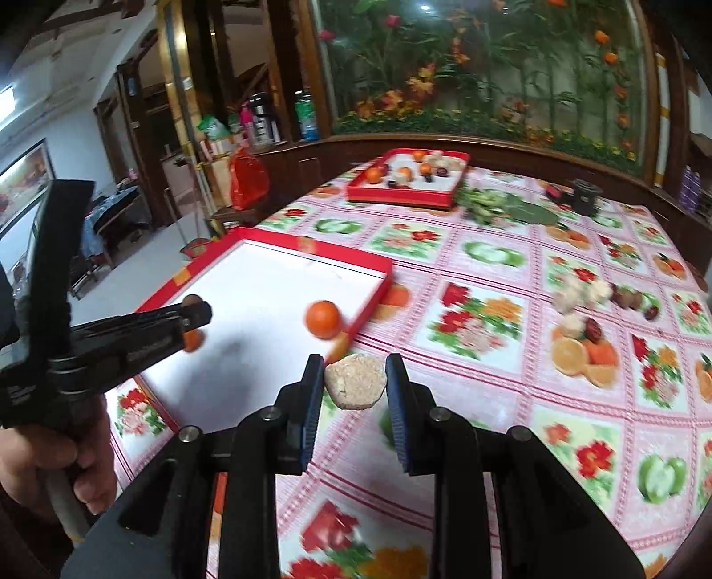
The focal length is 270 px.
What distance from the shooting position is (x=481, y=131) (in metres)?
1.03

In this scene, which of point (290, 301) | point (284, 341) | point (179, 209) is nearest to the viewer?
point (284, 341)

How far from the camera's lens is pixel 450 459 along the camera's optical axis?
55 millimetres

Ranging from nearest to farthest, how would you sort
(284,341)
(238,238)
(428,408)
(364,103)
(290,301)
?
1. (428,408)
2. (284,341)
3. (290,301)
4. (238,238)
5. (364,103)

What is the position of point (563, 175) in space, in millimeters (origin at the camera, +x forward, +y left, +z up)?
(871, -945, 532)

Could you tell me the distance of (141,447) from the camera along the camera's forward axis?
16.6cm

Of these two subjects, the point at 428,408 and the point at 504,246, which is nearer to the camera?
the point at 428,408

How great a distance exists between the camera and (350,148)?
132.6cm

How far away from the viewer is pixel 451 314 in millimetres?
257

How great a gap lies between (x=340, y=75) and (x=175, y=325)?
158.4 cm

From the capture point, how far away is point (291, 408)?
7.9cm

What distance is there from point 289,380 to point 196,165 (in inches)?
83.80

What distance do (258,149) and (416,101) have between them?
0.93 metres

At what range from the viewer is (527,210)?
0.39 meters

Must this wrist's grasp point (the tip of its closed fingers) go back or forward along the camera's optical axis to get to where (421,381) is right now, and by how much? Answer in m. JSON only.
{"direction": "forward", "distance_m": 0.079}

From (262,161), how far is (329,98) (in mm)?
525

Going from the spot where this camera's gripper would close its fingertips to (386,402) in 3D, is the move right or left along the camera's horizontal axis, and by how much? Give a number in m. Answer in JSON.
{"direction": "right", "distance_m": 0.025}

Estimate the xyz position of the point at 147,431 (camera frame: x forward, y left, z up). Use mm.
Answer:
(179, 194, -129)

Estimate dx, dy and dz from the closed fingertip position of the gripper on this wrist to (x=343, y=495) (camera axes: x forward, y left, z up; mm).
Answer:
(16, 7, -97)

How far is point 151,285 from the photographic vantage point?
189.9 centimetres

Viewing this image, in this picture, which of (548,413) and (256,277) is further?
(256,277)

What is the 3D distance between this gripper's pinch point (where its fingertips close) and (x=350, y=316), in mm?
141

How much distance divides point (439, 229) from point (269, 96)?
1745 millimetres

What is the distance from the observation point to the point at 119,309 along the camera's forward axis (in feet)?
5.60

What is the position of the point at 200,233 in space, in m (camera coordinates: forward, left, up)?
(2.173, 1.375, 0.551)

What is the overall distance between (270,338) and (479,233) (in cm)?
31.5

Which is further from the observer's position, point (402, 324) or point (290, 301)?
point (290, 301)
